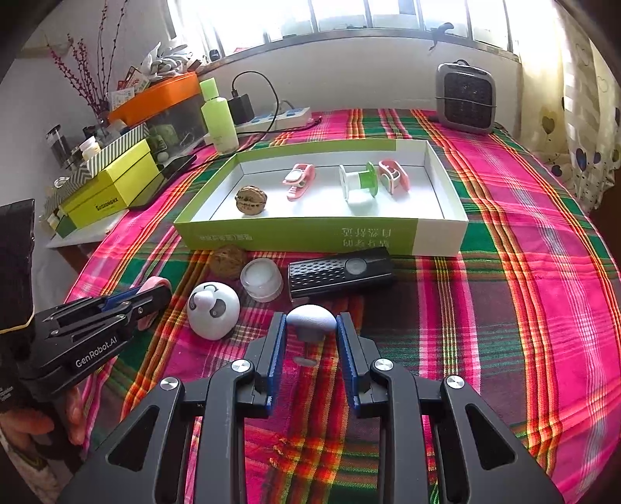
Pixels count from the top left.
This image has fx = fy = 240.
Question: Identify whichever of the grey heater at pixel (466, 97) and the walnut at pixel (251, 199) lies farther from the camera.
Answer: The grey heater, by depth.

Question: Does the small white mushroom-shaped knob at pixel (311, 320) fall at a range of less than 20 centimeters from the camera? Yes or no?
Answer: Yes.

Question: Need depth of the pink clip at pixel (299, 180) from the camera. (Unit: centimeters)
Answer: Around 23.2 centimeters.

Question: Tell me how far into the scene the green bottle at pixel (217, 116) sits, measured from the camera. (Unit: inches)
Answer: It's 13.9 inches away.

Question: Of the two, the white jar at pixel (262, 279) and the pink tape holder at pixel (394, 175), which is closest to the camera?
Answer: The nearer one is the white jar.

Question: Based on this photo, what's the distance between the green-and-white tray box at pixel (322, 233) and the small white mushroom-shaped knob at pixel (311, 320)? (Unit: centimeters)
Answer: I'd say 7.3 centimeters.

